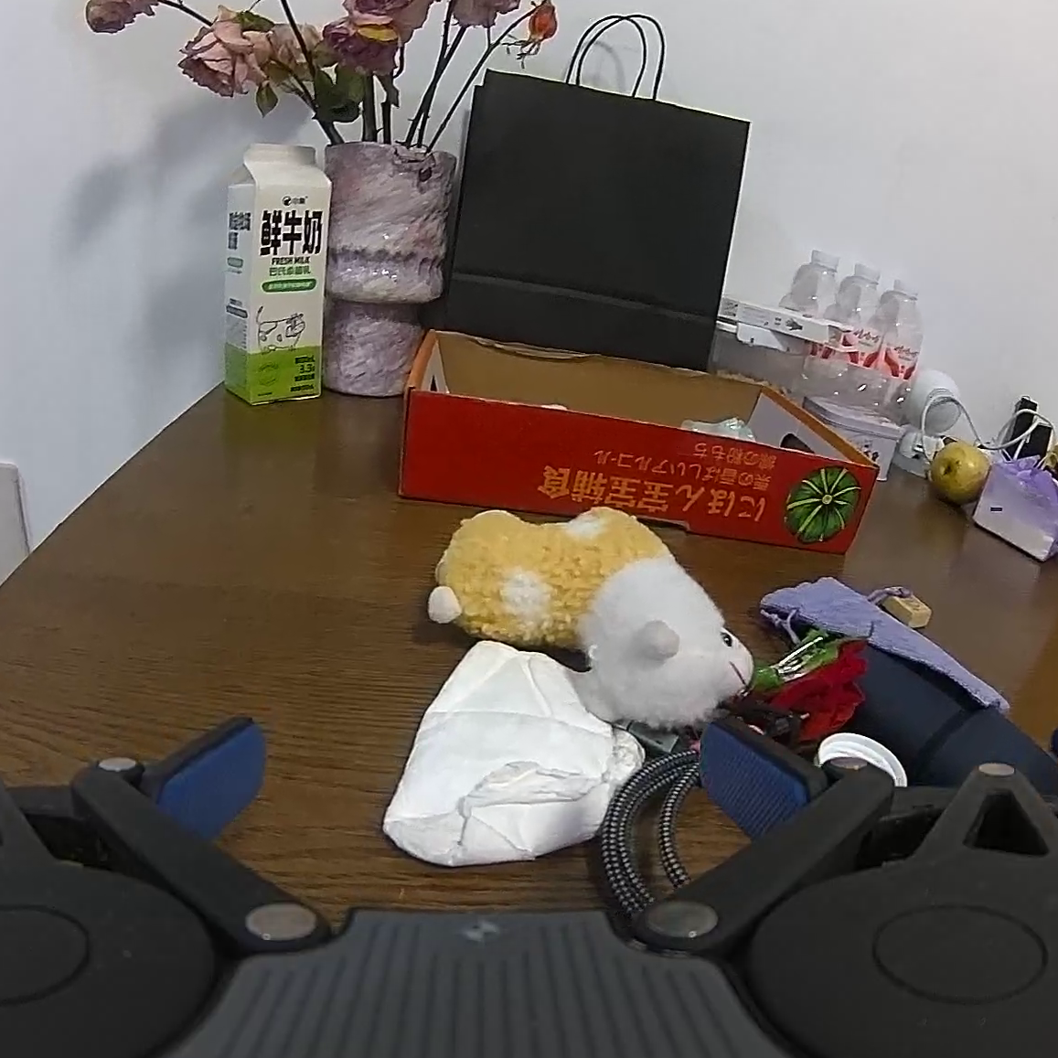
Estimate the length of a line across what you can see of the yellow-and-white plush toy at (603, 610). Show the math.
Real size ≈ 13.5 cm
Edge pixels: (460, 525), (740, 691)
Size in pixels = √((740 - 460)² + (691 - 525)²) = 326 px
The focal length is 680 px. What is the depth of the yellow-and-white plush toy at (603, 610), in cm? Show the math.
Distance from the camera = focal length × real size / size in pixels = 680 × 13.5 / 326 = 28.2 cm
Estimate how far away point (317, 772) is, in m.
0.223
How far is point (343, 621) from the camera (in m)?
0.306
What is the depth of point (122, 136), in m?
0.583
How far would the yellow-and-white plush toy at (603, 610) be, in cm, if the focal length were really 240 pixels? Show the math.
Distance from the camera = focal length × real size / size in pixels = 240 × 13.5 / 326 = 9.9 cm
